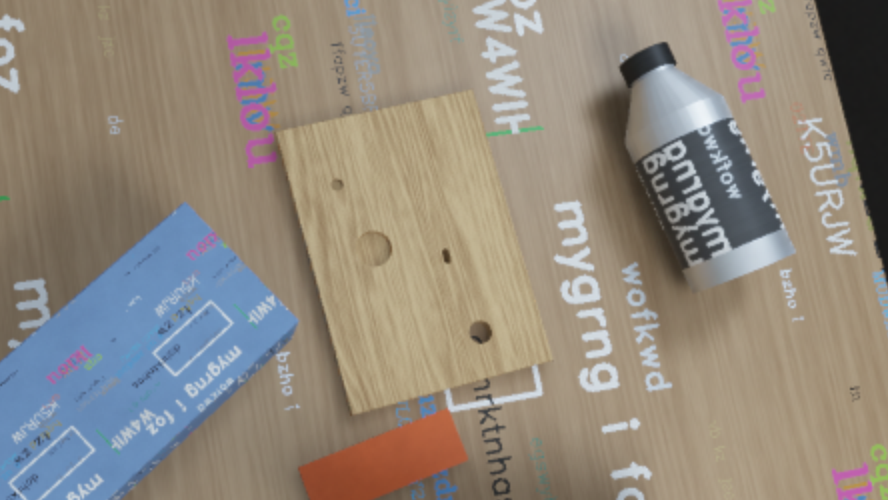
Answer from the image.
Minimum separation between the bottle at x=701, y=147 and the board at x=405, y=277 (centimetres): 7.8
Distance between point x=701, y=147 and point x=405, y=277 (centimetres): 17.8
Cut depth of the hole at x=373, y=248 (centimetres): 0.6
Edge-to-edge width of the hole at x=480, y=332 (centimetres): 1.3
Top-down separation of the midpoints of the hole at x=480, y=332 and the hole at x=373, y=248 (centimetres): 7.7
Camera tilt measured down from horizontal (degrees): 72
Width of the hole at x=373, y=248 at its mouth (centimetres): 2.1
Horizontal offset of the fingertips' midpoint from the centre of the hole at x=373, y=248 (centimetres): 14.5
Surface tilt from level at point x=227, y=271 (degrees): 0
